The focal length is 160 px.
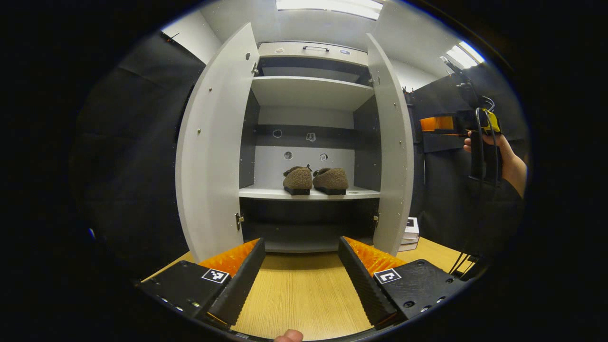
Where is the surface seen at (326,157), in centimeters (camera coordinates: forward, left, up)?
(75.4, -11.6, 9.4)

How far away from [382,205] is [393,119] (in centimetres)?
31.4

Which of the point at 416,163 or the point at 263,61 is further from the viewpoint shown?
the point at 416,163

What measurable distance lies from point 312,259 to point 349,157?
58.3 cm

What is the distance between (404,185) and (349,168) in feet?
1.432

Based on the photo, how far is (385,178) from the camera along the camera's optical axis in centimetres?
43.8

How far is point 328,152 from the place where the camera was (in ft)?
2.474

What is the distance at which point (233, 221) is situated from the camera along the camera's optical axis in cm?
39.8

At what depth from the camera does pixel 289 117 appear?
0.728 metres

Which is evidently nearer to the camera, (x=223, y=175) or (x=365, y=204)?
(x=223, y=175)

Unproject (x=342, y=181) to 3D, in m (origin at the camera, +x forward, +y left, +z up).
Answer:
(0.422, -0.112, -0.023)

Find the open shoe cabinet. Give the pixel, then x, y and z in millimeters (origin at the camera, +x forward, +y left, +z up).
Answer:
(308, 90), at (549, -25, 395)

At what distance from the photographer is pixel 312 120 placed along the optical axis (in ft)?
2.428

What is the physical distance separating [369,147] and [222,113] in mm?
542

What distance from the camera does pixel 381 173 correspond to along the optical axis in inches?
18.68

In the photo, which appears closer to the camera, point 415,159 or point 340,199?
point 340,199

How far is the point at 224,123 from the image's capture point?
325mm

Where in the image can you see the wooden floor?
[299,294]

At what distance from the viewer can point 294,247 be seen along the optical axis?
44.7cm
